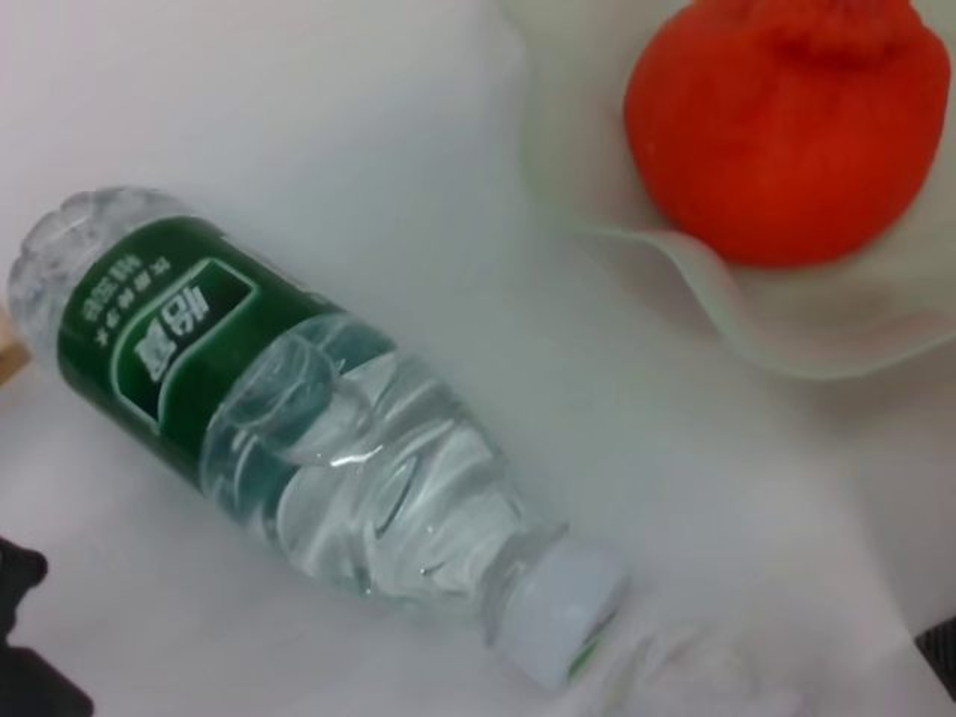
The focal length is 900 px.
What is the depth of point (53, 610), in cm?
25.3
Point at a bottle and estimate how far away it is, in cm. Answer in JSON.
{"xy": [330, 444], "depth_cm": 20.4}
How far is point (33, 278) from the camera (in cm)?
23.9
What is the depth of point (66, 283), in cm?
23.1
